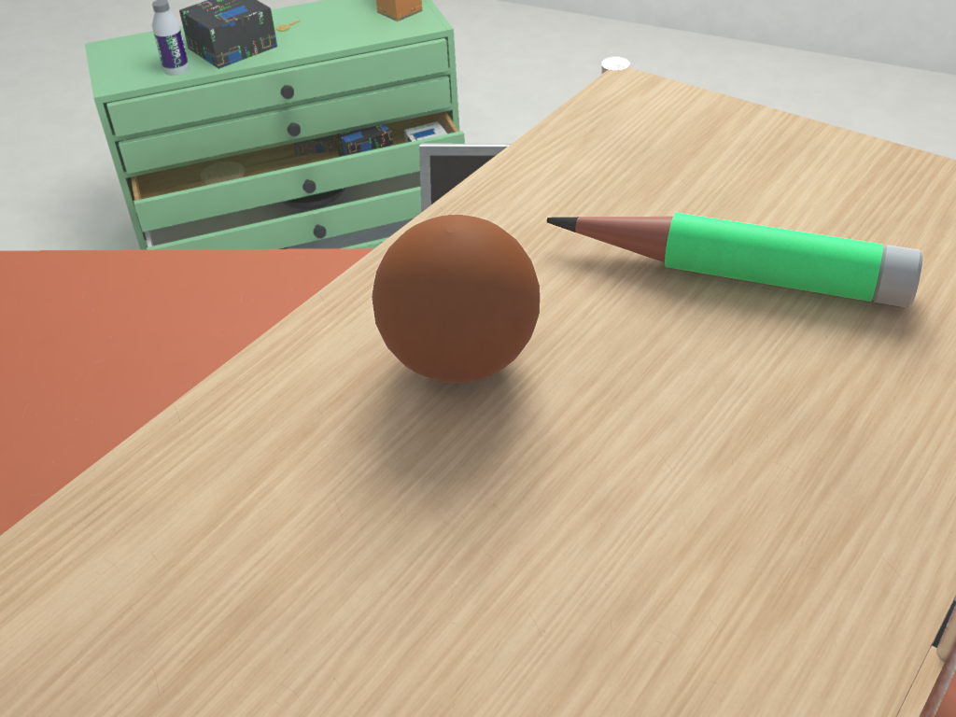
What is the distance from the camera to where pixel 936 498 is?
24.9cm

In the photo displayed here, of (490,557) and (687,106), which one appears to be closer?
(490,557)

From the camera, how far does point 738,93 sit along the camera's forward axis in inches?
111.77

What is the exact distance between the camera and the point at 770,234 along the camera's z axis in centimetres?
30.0

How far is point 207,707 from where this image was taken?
0.217 meters

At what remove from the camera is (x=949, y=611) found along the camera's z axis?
27.68 inches

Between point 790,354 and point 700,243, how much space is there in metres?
0.041

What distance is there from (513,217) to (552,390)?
8.0cm

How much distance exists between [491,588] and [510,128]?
260.1cm

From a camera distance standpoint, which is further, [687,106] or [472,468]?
[687,106]

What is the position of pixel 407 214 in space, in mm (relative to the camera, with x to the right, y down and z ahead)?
(-149, -305, 2289)

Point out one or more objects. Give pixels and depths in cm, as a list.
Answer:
- marker (763,254): 29.9 cm

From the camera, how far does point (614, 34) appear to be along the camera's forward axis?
3129mm

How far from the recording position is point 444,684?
0.716 feet

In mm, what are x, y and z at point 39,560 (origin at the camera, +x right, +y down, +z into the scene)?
(-100, 46, 246)

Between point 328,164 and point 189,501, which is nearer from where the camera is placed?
point 189,501

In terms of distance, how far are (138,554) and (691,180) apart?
0.207m

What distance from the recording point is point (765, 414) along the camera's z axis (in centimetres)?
27.1
